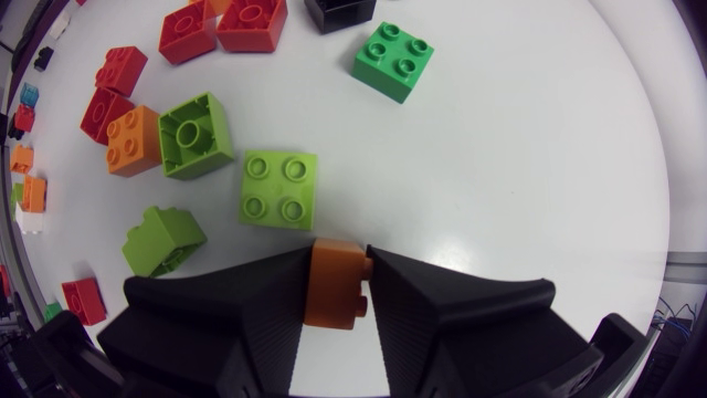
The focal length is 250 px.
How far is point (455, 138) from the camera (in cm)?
12.6
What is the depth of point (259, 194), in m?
0.10
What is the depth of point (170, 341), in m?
0.03
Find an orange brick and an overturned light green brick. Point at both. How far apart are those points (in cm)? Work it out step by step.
Orange brick: pixel (335, 282), depth ≈ 8.7 cm
Overturned light green brick: pixel (196, 134), depth ≈ 10.6 cm
Offset in the image plane ≈ 9.2 cm
Depth offset = 10.6 - 8.7 = 1.9 cm
Total distance = √(offset in the image plane² + depth offset²) = √(9.2² + 1.9²) = 9.4 cm
